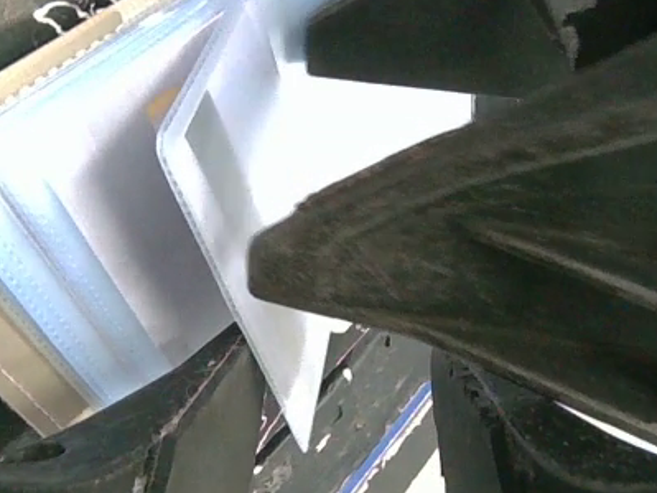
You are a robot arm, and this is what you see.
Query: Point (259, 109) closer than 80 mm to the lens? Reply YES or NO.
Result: NO.
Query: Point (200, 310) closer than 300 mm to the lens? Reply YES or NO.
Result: YES.
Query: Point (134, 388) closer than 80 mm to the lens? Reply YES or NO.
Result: NO.
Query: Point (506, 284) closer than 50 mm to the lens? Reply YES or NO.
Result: NO.
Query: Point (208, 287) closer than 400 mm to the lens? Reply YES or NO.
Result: YES.
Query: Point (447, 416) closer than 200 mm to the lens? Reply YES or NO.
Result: YES.
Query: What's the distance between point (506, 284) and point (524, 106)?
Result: I get 26 mm.
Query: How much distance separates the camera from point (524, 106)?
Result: Around 77 mm.
